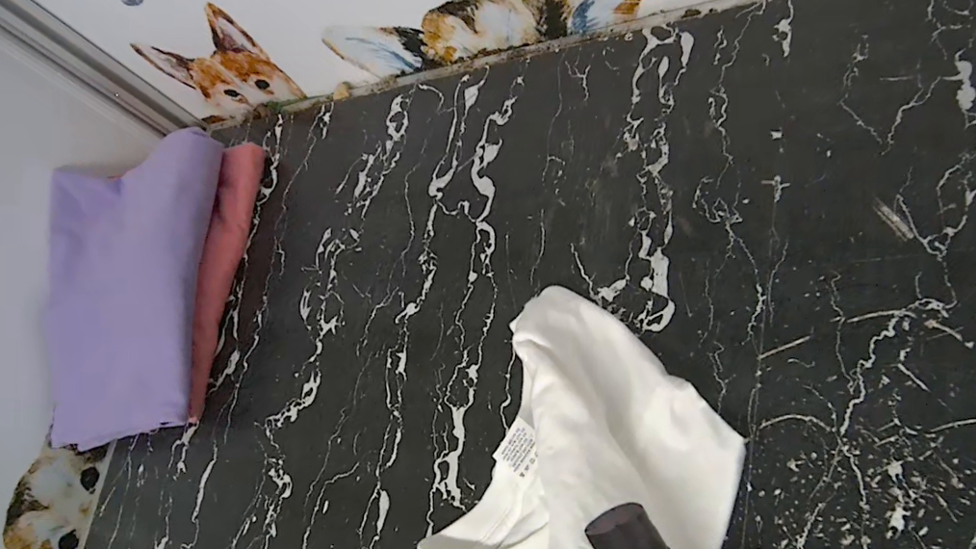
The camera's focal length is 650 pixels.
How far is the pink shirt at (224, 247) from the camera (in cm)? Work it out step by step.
Physical size ≈ 24.5 cm
Edges: (186, 422), (247, 143)
Size in pixels = √((247 - 186)² + (422 - 143)²) = 286 px
Distance from the camera = focal length × physical size / size in pixels = 650 × 24.5 / 286 = 55.7 cm
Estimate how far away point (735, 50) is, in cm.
42.1
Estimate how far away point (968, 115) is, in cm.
34.4
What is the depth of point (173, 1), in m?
0.56
